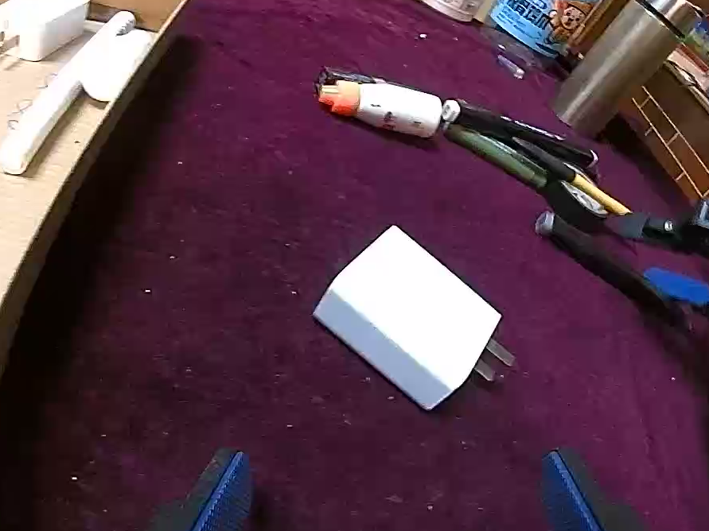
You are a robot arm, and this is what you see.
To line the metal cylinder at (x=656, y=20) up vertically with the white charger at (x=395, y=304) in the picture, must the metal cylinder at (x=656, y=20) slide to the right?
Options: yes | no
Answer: no
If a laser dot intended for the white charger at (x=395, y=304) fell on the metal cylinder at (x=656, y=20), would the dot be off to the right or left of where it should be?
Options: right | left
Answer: right
